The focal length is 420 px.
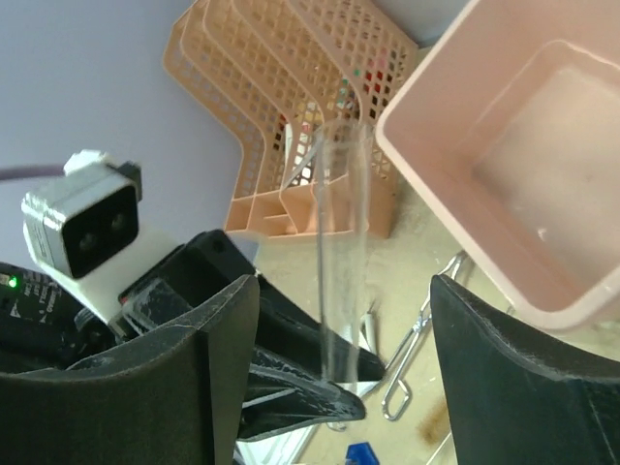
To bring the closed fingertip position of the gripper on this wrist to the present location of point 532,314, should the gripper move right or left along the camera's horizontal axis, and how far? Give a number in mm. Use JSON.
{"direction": "right", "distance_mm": 135}

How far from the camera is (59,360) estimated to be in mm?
248

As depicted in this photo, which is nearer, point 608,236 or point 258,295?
point 258,295

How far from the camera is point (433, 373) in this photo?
46.9 cm

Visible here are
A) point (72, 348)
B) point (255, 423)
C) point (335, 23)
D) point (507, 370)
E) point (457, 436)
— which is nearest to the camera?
point (507, 370)

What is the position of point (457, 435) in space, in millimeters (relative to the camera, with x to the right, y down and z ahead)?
(40, 55, 109)

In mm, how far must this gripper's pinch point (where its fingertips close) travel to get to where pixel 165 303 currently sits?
102

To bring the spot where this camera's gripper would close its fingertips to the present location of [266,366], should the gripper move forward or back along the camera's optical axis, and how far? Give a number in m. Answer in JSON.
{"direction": "forward", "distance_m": 0.059}

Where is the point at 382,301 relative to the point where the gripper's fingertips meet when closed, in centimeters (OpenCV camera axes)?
(8.6, 7.6, 41.3)

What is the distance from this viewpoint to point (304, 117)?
72.5 cm

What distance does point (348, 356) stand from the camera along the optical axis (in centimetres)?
20.3

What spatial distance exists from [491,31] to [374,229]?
272 millimetres

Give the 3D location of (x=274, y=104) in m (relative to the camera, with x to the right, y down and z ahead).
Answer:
(-0.057, -0.213, 0.710)

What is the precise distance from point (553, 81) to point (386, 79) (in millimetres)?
232

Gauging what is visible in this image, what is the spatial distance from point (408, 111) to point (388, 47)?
224mm

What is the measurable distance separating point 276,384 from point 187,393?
0.136 metres

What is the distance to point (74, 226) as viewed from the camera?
0.190m

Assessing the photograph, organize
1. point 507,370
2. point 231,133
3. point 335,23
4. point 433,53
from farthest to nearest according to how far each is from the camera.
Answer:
1. point 231,133
2. point 335,23
3. point 433,53
4. point 507,370

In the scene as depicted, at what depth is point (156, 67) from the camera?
759 mm

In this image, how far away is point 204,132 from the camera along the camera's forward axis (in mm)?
823

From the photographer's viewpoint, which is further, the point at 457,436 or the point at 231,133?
the point at 231,133

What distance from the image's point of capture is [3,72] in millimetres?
640

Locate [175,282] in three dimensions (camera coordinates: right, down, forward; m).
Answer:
(-0.066, 0.025, 0.217)

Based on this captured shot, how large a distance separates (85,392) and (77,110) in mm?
756

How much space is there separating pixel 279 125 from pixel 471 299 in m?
0.716

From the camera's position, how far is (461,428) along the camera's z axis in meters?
0.106

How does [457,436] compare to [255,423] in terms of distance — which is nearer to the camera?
[457,436]
